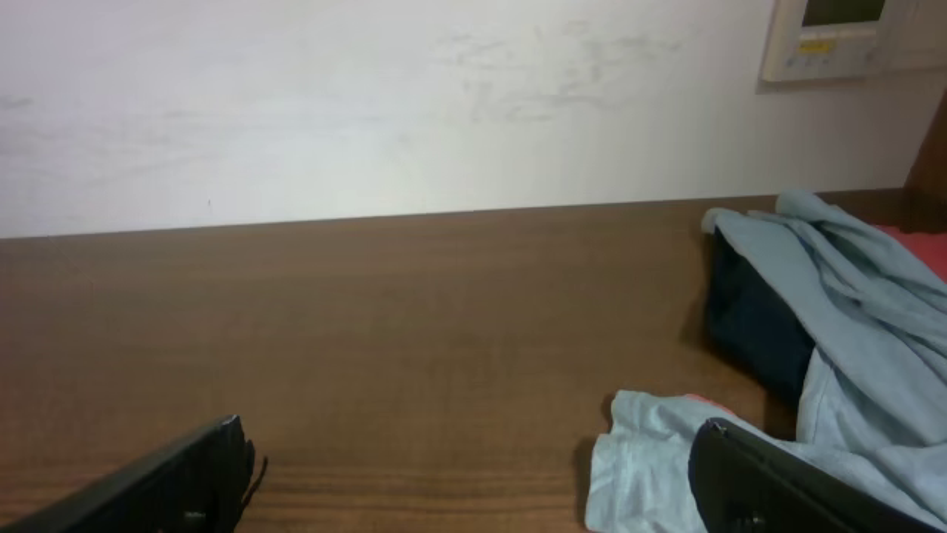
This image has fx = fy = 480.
How far is the light blue garment at pixel (863,293) from my fingertips (m)? Reply in plain English. Answer: Distance from the fingertips to the light blue garment at pixel (863,293): 0.398 m.
